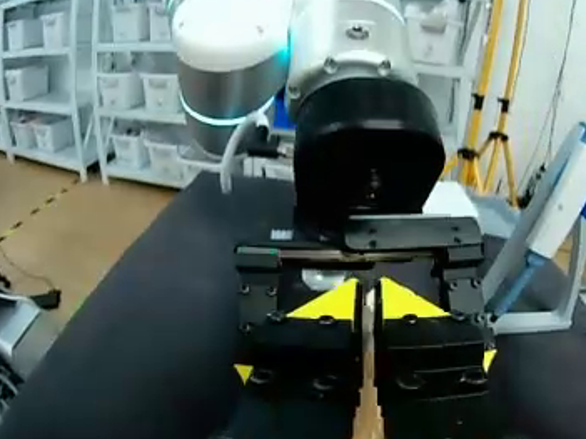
Estimate how far from the lens point <209, 176> is. Report lengths in m. Number only.
0.763
I'd like to know which is nearer the camera: point <174, 224> or point <229, 326>.
point <229, 326>
Estimate the real-world distance between point <495, 37> and point <209, 176>. Report lengths in m. Number only.
1.432
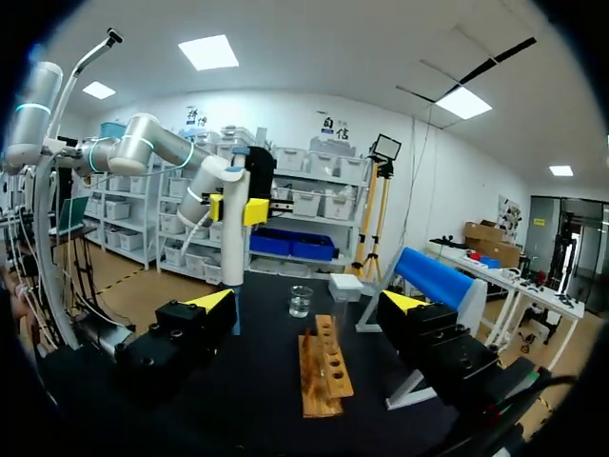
Estimate how far from the lens point <208, 91> is. Report lengths in m. Number only.
2.276
I'd like to know which is nearer the camera: point <193, 95> or point <333, 206>.
point <333, 206>
Estimate the real-world distance between point <399, 221> and point <322, 329>. Report lengths in m. Number only.
2.531
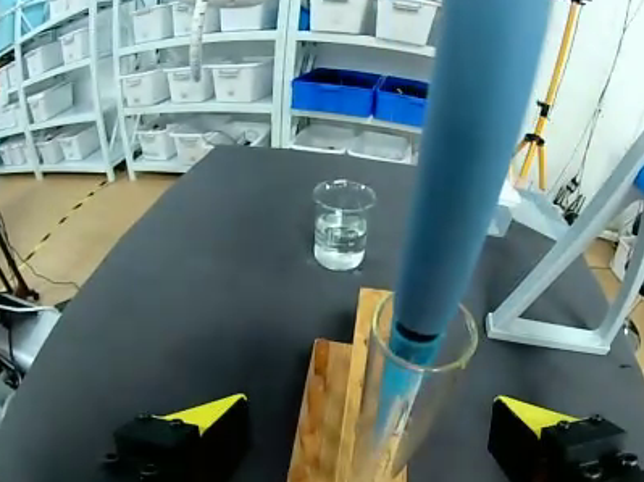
Estimate how far from the lens point <281, 94> is. Report lengths in m. Number only.
1.693
I'd like to know which is nearer the camera: point <610, 231> or point <363, 328>.
point <363, 328>
Estimate the real-world distance between point <281, 94> and point <363, 328>. Report lengths in m. Number only.
1.721
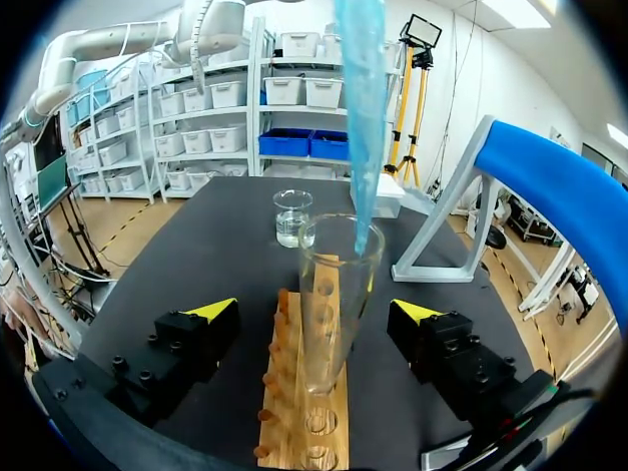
Estimate how far from the lens point <415, 379> is. Report lengths in m. Number only.
0.181
I'd like to know which is nearer the camera: point <399, 214> or point <484, 141>.
point <484, 141>
Estimate the real-world distance between point <467, 77> and point <415, 379>. Report lengths in m. Number only.
2.874
